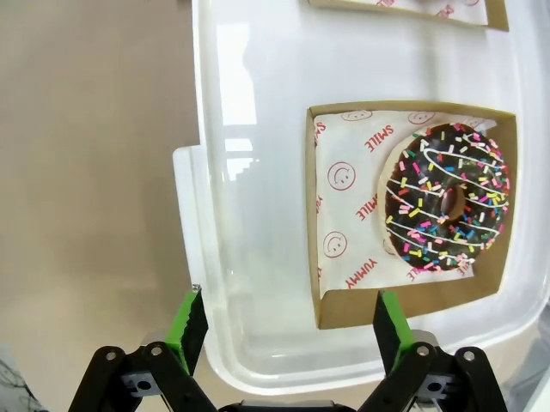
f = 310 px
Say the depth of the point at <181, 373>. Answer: 9.0 cm.
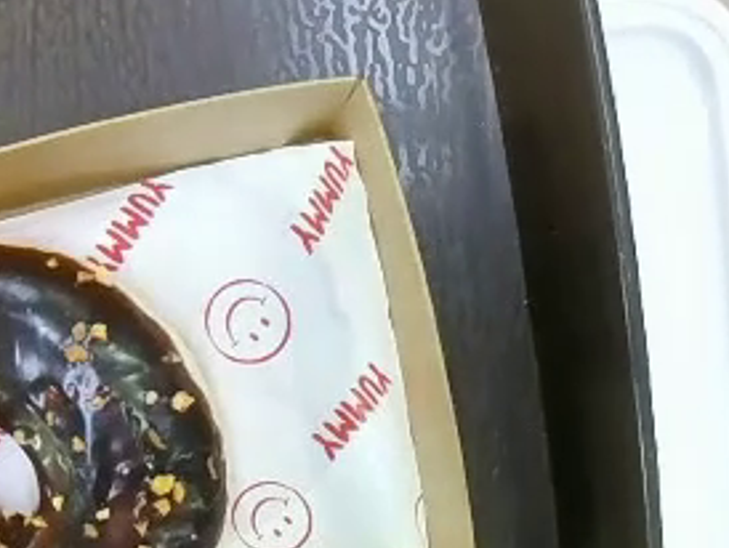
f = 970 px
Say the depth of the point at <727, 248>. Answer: 38.7 cm.
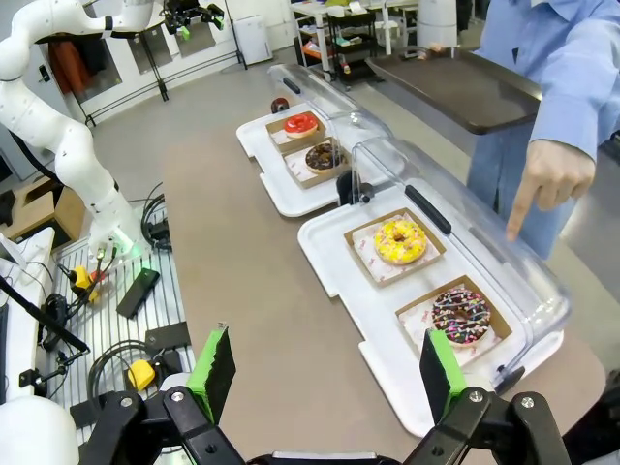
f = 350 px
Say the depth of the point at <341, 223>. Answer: 69.4 cm.
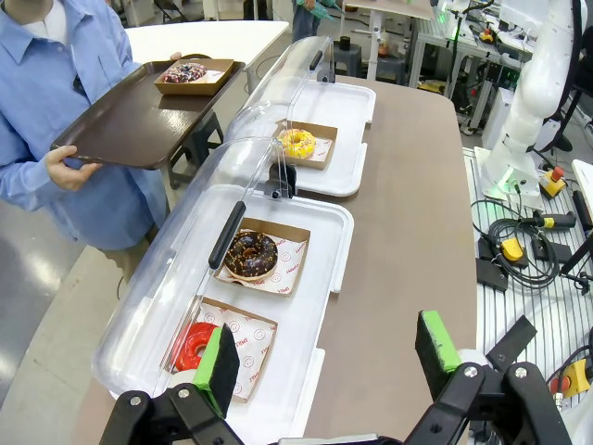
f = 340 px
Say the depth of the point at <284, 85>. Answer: 61.5 cm.
